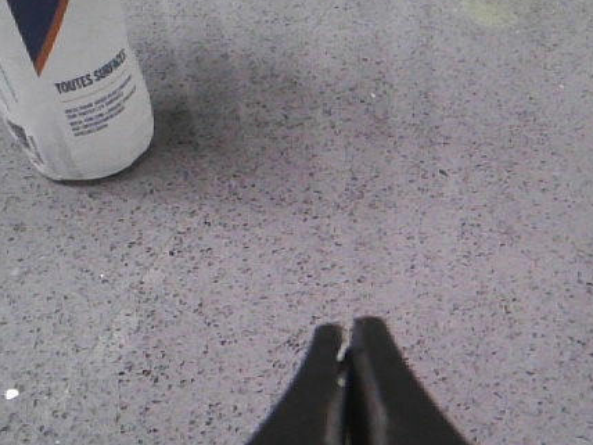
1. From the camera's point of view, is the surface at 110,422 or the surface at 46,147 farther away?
The surface at 46,147.
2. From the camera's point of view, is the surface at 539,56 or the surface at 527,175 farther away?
The surface at 539,56.
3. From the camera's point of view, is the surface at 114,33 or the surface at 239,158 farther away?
The surface at 239,158.
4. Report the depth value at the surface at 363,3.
About 19.6 inches.
